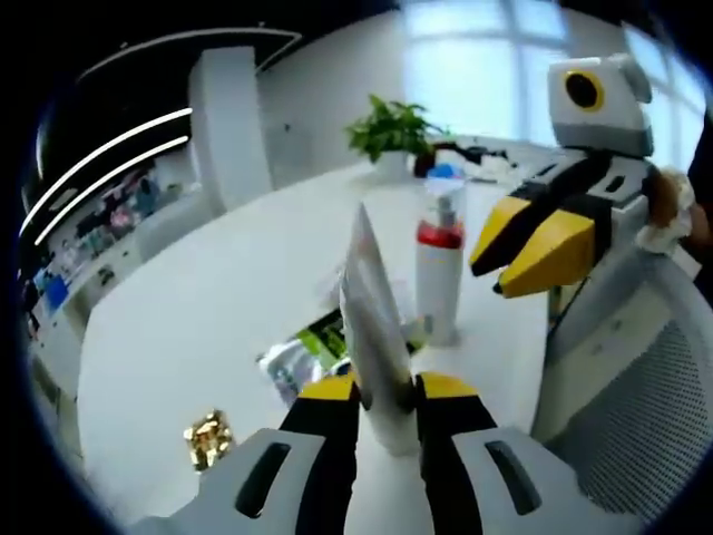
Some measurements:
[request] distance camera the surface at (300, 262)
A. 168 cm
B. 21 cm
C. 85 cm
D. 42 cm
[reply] D.
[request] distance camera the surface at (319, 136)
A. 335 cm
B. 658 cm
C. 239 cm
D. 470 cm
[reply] C.
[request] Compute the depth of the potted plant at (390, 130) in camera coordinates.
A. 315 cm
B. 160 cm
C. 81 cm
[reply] C.
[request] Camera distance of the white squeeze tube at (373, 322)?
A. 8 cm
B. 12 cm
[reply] A.
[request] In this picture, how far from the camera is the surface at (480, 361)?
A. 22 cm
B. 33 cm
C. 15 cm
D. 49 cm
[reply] A.
